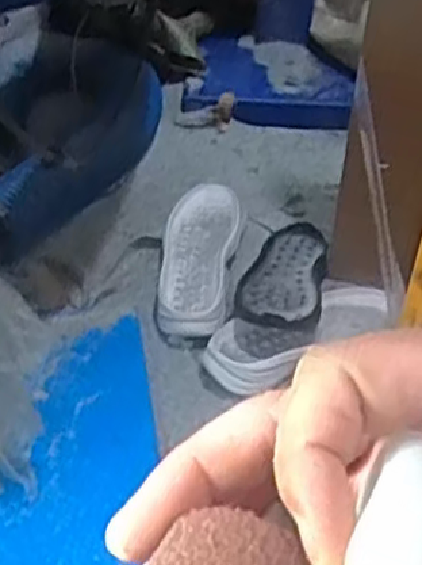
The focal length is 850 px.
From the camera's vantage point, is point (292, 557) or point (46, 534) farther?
point (46, 534)

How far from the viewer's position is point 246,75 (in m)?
1.53

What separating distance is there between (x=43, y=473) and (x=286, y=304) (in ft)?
1.17

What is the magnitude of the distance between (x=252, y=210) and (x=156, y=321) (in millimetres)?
297

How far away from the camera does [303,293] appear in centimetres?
109.2

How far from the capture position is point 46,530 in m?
0.84

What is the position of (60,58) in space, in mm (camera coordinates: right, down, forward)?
(-284, -420, 1561)

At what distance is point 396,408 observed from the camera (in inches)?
7.54

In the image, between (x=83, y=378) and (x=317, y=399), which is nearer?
(x=317, y=399)

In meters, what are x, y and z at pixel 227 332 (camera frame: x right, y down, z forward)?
(0.020, 0.061, 1.065)

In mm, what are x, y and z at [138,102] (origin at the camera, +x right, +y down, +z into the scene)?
(-121, -302, 1404)

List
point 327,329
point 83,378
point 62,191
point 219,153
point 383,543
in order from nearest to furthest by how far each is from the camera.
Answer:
point 383,543 → point 83,378 → point 327,329 → point 62,191 → point 219,153

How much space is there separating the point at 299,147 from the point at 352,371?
4.215 ft

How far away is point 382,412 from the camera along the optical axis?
0.19m

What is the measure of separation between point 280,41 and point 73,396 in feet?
2.88

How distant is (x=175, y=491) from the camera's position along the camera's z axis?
20.5cm

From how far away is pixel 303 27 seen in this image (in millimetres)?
1578

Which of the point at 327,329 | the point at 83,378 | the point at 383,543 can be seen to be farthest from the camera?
the point at 327,329

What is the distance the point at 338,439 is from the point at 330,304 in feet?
3.16

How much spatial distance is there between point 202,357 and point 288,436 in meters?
0.87

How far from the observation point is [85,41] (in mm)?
1509

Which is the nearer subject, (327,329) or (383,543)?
(383,543)

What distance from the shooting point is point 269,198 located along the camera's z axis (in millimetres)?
1345
